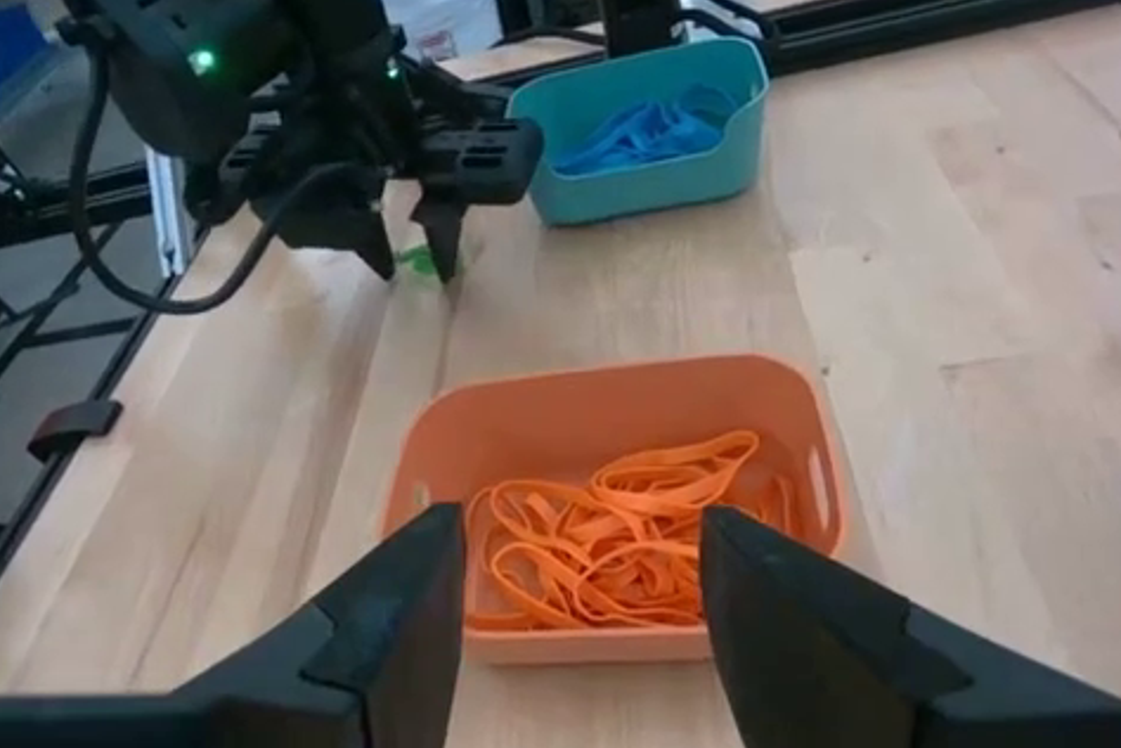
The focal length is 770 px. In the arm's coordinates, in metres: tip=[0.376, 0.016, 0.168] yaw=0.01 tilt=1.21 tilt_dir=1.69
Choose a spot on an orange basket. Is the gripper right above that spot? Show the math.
Orange basket: at (542, 427)
Spot straight below the gripper: below the picture
Error right in the picture ≈ -0.038 m
Error up in the picture ≈ 0.160 m
Picture right, in the arm's axes = (cos(yaw), sin(yaw)) = (cos(0.01), sin(0.01)) = (1.000, 0.010)
Picture up, in the arm's axes = (-sin(yaw), cos(yaw)) = (-0.010, 1.000)
Move = error right × picture right + error up × picture up = -0.038 × (1.000, 0.010) + 0.160 × (-0.010, 1.000) = (-0.040, 0.160) m
New position = tip + move = (0.376, 0.016) + (-0.040, 0.160) = (0.336, 0.176) m
Length of the move = √((-0.040)² + 0.160²) = 0.165 m
Lined up (within 0.02 m)? 0.165 ≥ 0.02, so no
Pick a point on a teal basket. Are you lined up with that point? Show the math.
Teal basket: at (578, 95)
Spot straight below the gripper: below the picture
Error right in the picture ≈ -0.002 m
Error up in the picture ≈ 0.437 m
Picture right, in the arm's axes = (cos(yaw), sin(yaw)) = (cos(0.01), sin(0.01)) = (1.000, 0.010)
Picture up, in the arm's axes = (-sin(yaw), cos(yaw)) = (-0.010, 1.000)
Move = error right × picture right + error up × picture up = -0.002 × (1.000, 0.010) + 0.437 × (-0.010, 1.000) = (-0.006, 0.437) m
New position = tip + move = (0.376, 0.016) + (-0.006, 0.437) = (0.370, 0.453) m
Length of the move = √((-0.006)² + 0.437²) = 0.437 m
Lined up (within 0.02 m)? 0.437 ≥ 0.02, so no
